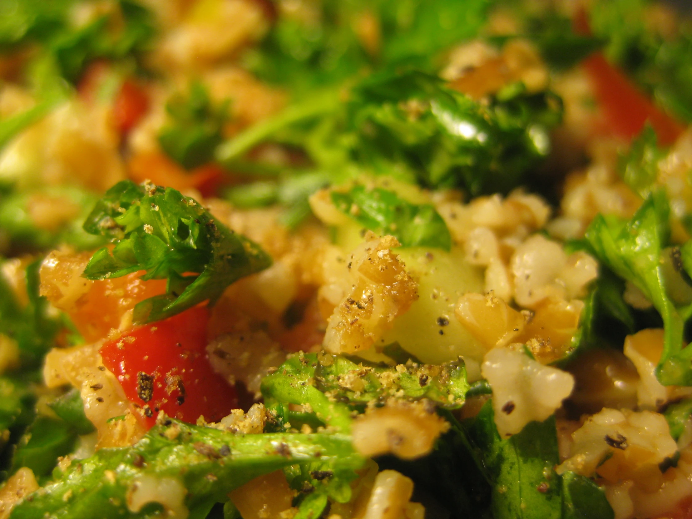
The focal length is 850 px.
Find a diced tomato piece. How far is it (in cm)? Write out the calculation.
Location: (623, 97)
Edge pixels: (574, 18), (664, 144)
Size in pixels = sqrt((664 - 574)^2 + (144 - 18)^2) = 155 px
True size: about 1.5 cm
Distance = focal length * true size / size in pixels = 850 * 1.5 / 155 = 8.2 cm
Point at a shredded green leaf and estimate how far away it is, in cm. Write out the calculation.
Location: (168, 247)
Edge pixels: (88, 218), (265, 268)
Size in pixels = sqrt((265 - 88)^2 + (268 - 218)^2) = 184 px
True size: about 1.2 cm
Distance = focal length * true size / size in pixels = 850 * 1.2 / 184 = 5.5 cm
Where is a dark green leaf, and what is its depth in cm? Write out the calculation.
Location: (416, 133)
Edge pixels: (225, 144), (549, 135)
Size in pixels = sqrt((549 - 225)^2 + (144 - 135)^2) = 324 px
True size: about 2.7 cm
Distance = focal length * true size / size in pixels = 850 * 2.7 / 324 = 7.1 cm
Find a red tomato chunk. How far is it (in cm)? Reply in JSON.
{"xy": [170, 369], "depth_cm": 5.6}
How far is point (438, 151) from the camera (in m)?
0.069
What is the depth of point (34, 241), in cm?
7.8
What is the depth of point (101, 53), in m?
0.091
